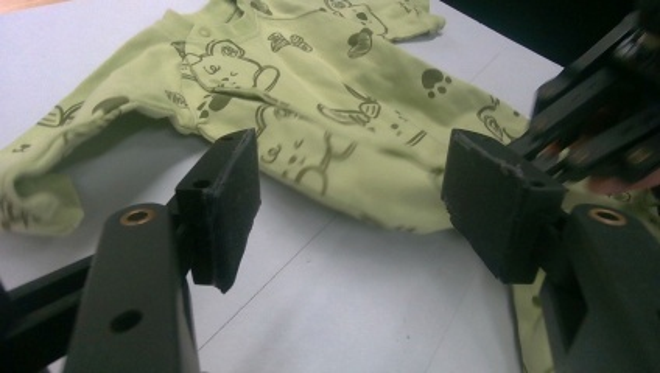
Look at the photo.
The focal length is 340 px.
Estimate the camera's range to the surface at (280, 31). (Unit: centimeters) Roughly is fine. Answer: 31 centimeters
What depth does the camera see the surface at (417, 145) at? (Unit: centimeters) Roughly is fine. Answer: 25 centimeters
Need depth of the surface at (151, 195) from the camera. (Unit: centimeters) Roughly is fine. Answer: 20 centimeters
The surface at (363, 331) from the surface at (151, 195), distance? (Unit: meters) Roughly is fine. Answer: 0.15 meters
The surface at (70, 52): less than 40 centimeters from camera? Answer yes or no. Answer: yes
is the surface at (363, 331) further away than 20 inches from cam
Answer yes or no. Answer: no
